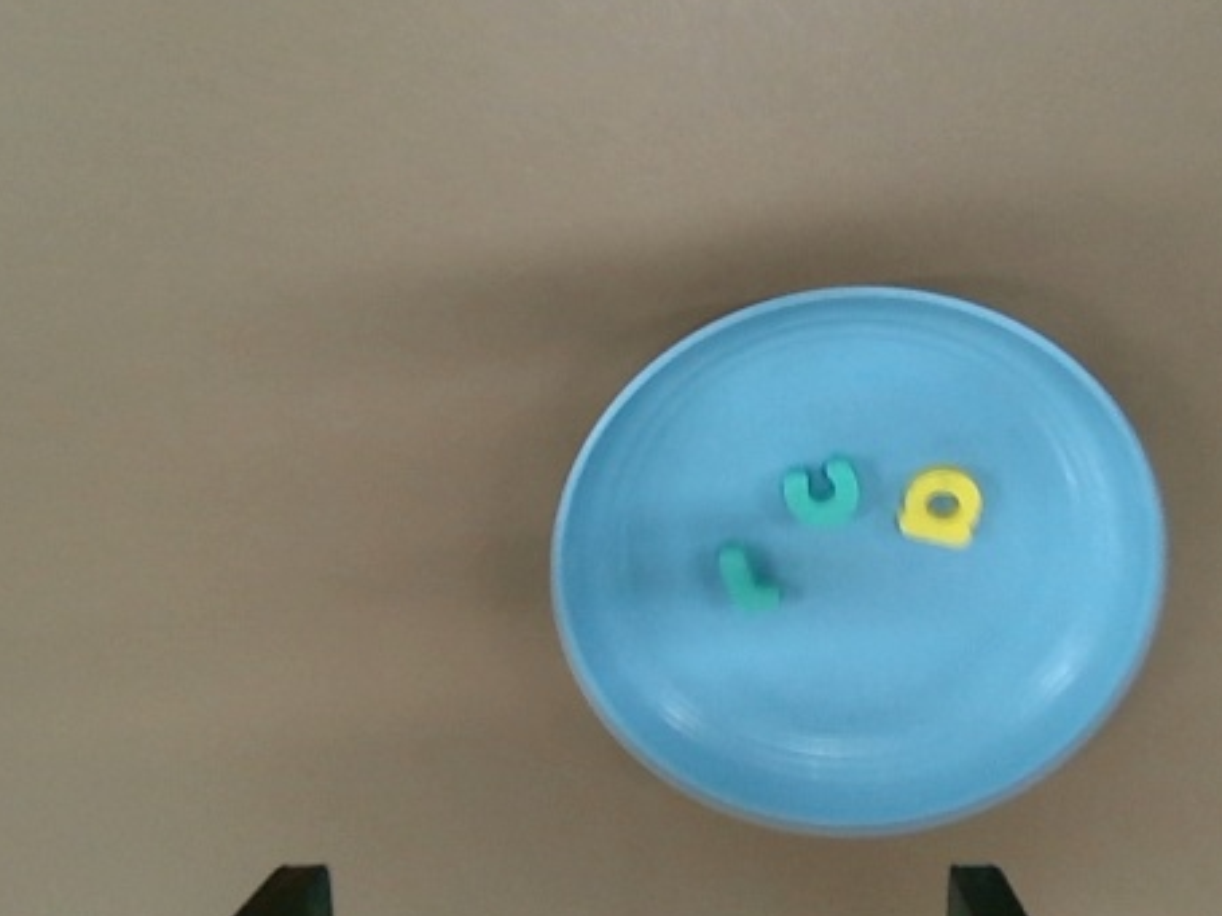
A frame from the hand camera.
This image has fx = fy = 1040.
Tell me how wide the blue plate is. Give it in cm. Answer: 19.4
For this image, determine the depth of the blue plate. Give it in cm. Answer: 36.9
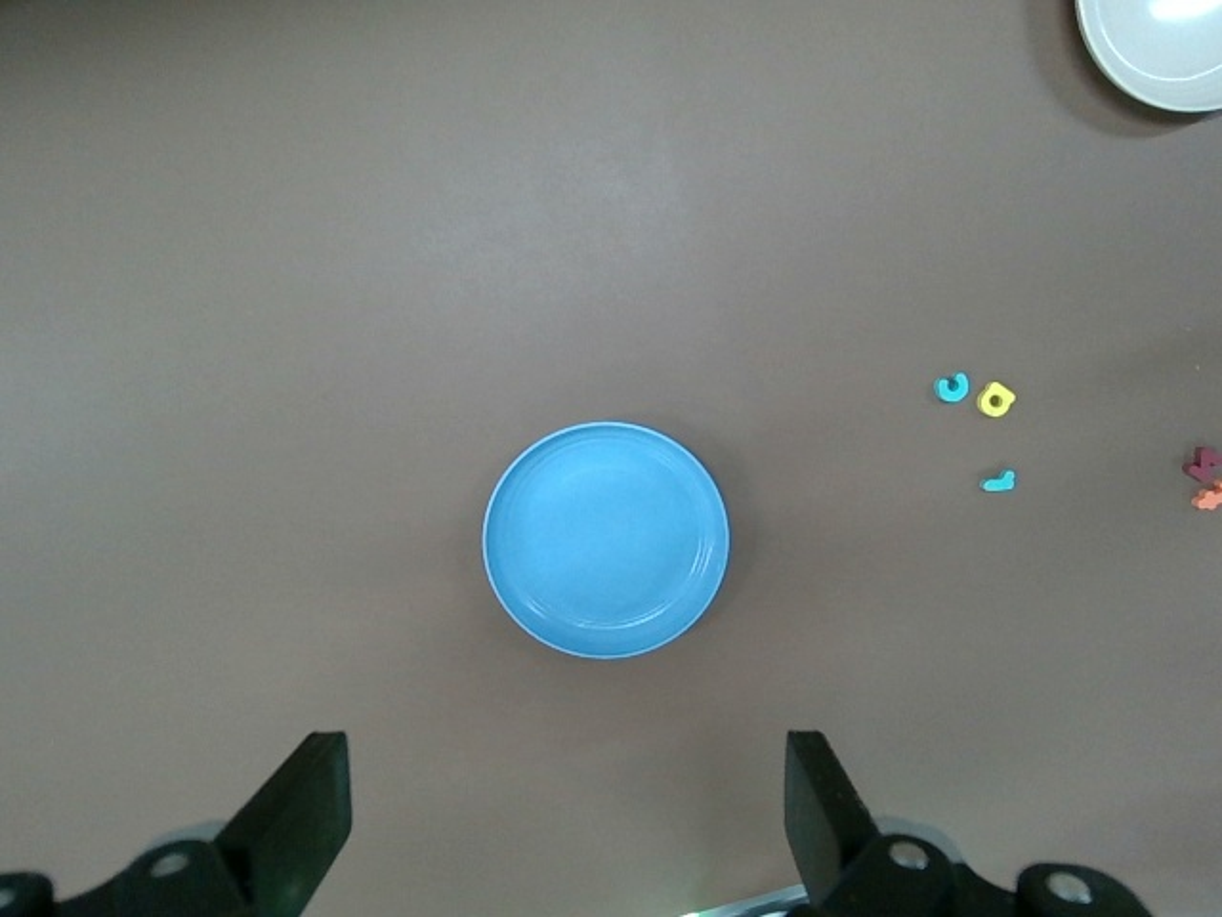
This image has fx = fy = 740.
For this image, determine the depth of the blue plate. Give it in cm. Answer: 61.2
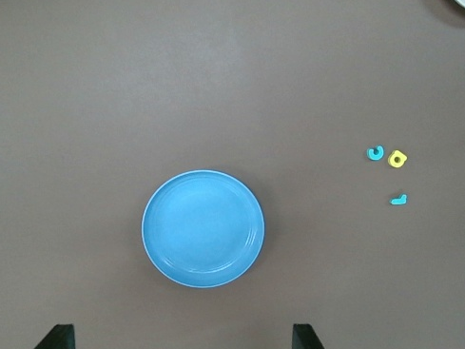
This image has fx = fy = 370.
For this image, determine the depth of the blue plate. Give it in cm. Answer: 61.2
